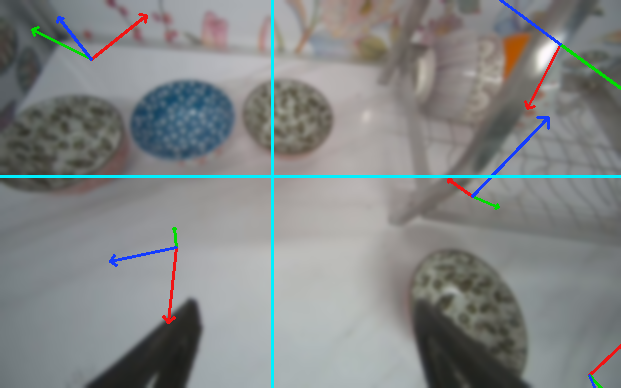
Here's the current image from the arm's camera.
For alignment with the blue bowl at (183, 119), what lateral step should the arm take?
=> 0.172 m left
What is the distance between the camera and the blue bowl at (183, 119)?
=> 0.308 m
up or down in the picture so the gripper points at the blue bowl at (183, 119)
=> Up
